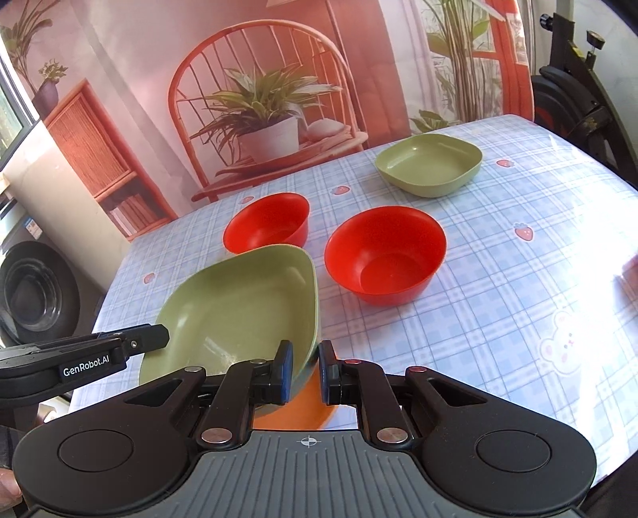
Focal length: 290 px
[request] Tell me the distance from the viewpoint to the spot at [202, 218]. Use inches. A rough figure will do.
[reply] The depth is 22 in.
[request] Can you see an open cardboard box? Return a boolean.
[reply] False
[request] Where in the image do you see a small green dish, and how far from the camera (in inches)?
[reply] [428, 165], 16 in
